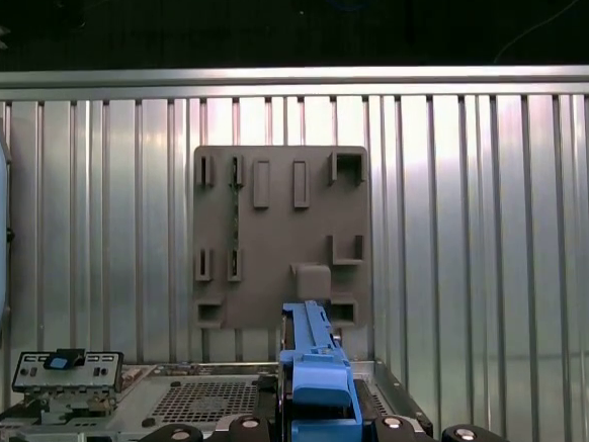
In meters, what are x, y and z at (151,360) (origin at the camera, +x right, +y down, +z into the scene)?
(-0.172, 0.167, 0.473)

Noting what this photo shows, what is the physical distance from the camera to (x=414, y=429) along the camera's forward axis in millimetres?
114

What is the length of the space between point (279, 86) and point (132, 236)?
25.5 centimetres

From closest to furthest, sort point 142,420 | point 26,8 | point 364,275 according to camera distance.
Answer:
point 142,420 < point 364,275 < point 26,8

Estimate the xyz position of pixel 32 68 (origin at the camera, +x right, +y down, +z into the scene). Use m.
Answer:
(-0.861, -0.503, 1.296)

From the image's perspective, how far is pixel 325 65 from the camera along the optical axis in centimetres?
132.0

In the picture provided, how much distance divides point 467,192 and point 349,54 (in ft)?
3.198

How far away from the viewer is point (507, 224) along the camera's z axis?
1.622ft

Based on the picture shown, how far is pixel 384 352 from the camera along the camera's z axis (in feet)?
1.586

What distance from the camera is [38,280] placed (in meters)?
0.473

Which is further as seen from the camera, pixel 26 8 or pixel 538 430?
pixel 26 8

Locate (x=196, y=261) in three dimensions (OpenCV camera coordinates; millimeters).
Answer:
(-111, 46, 452)

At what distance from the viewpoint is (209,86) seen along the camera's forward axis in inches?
19.19

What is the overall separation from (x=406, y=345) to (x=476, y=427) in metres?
0.401

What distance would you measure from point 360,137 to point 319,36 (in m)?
0.969

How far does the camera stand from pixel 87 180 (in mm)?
480

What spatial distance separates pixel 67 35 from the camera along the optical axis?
1300mm

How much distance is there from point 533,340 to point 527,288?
0.209ft

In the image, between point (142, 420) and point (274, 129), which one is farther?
point (274, 129)

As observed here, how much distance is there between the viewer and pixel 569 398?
48.9cm

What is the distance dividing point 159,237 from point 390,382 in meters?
0.307

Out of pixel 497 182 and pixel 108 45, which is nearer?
pixel 497 182

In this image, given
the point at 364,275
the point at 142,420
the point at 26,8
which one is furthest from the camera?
the point at 26,8
